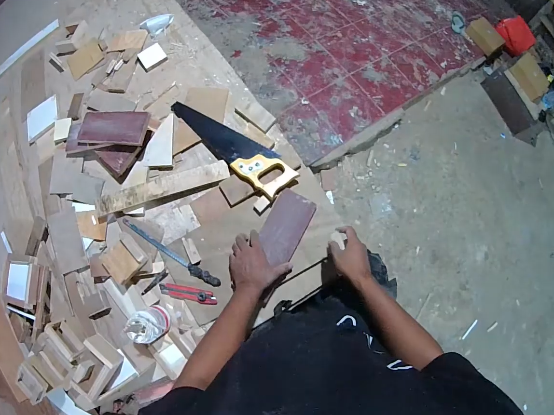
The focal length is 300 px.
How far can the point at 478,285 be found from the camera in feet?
4.85

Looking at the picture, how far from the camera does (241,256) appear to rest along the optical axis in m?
0.66

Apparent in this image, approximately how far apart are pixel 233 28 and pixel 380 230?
1.42 metres

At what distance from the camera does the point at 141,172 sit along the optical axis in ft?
2.48

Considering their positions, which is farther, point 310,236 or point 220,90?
point 220,90

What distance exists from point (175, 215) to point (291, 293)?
1.194 ft

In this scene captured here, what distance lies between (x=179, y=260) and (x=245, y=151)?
33.0 cm

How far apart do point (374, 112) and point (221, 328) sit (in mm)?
1372

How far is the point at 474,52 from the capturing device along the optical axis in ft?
5.09

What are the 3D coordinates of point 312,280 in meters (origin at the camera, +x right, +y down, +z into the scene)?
(0.093, 0.187, 0.744)

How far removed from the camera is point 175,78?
0.82m

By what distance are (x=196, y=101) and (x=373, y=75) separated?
3.691 feet

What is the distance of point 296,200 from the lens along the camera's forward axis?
2.388ft

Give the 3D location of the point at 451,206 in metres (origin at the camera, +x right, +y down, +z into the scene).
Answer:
(1.042, -0.011, 1.551)

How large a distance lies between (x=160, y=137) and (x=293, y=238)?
45.7 centimetres

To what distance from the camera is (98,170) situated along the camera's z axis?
765 mm

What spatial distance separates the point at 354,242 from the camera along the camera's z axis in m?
0.63

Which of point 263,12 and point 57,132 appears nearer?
point 57,132

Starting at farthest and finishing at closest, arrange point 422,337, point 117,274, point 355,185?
point 355,185 → point 117,274 → point 422,337

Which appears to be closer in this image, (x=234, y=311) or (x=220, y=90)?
(x=234, y=311)

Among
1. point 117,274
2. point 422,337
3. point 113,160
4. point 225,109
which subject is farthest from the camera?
point 225,109

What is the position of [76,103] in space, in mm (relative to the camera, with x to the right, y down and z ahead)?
(-672, -360, 792)

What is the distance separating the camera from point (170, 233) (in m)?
0.75
